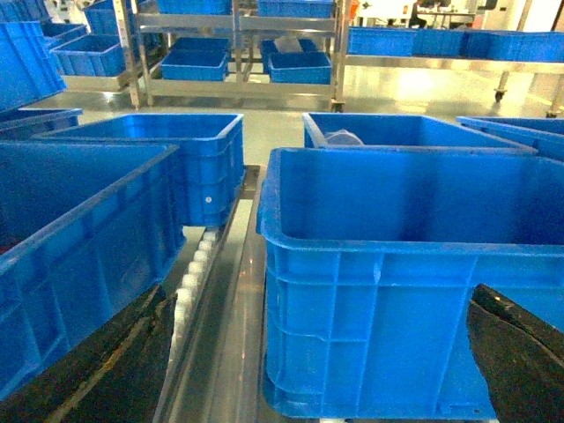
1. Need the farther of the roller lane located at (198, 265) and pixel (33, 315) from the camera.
The roller lane located at (198, 265).
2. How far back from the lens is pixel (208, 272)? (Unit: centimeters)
About 53.9 centimeters.
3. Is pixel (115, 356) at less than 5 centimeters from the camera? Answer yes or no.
No.
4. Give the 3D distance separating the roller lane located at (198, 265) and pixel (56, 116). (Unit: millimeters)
About 621 millimeters.
